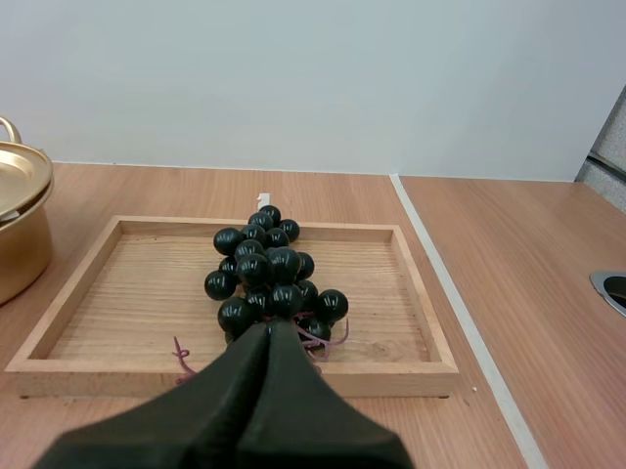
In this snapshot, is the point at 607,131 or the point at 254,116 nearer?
the point at 254,116

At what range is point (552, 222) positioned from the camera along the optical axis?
43.1 centimetres

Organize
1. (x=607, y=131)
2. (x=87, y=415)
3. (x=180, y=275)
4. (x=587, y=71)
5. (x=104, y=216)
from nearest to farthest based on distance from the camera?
1. (x=87, y=415)
2. (x=180, y=275)
3. (x=104, y=216)
4. (x=587, y=71)
5. (x=607, y=131)

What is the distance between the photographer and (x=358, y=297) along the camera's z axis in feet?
0.977

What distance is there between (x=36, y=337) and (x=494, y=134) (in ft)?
1.648

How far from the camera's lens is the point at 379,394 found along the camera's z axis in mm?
236

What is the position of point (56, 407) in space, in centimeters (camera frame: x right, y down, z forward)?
(-15.0, 9.8, 21.7)

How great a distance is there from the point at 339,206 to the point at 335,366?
0.743ft

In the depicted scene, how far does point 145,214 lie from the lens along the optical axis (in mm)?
385

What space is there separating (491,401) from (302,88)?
1.165ft

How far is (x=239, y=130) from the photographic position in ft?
1.480

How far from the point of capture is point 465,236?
394mm

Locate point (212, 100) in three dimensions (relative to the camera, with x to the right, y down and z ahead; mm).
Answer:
(-117, -157, 429)

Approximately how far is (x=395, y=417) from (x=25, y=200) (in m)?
0.279

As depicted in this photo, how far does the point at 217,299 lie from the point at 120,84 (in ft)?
0.991

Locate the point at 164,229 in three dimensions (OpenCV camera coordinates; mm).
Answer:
(-135, -8, 338)

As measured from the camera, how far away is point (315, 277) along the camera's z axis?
1.028 feet

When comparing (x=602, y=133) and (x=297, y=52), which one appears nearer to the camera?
(x=297, y=52)

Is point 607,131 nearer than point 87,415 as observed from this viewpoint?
No

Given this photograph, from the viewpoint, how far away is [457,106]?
1.476 ft

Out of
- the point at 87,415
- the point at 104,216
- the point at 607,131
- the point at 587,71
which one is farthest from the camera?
the point at 607,131

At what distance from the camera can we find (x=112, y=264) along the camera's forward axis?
0.307 meters

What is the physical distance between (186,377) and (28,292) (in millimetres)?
165
